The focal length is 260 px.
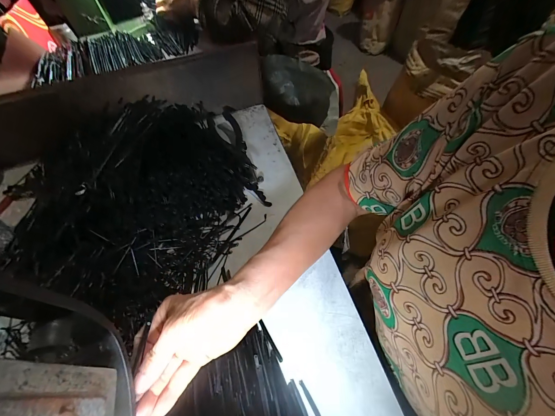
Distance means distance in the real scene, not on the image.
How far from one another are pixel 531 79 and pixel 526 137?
0.04 m

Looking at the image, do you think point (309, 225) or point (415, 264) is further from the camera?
point (309, 225)

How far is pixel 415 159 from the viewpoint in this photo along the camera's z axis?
245 millimetres

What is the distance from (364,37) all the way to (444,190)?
2.21 m

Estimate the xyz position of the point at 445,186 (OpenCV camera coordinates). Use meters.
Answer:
(0.136, -0.017, 0.212)

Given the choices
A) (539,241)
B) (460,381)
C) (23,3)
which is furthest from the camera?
(23,3)

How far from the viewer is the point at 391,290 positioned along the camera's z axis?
0.806 ft

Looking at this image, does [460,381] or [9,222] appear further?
[9,222]

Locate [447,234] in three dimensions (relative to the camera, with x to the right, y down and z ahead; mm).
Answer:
(130, 21, 201)

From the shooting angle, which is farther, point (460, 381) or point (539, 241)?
point (460, 381)

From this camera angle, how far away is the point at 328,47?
87.5 cm

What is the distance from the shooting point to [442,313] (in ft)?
0.68

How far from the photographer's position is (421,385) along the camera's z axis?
232 millimetres

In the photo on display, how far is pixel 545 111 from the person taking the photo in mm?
165

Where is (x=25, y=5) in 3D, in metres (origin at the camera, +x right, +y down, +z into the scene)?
(-0.620, -0.497, 0.645)

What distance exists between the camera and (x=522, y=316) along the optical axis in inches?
6.29

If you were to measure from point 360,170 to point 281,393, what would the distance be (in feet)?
0.84

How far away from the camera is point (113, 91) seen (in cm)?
45.9

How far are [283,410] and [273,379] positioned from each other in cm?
2.7

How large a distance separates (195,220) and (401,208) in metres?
0.27

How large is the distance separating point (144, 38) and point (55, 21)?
223 millimetres

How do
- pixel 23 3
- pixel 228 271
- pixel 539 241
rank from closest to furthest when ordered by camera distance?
pixel 539 241
pixel 228 271
pixel 23 3

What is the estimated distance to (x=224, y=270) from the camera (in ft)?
1.16
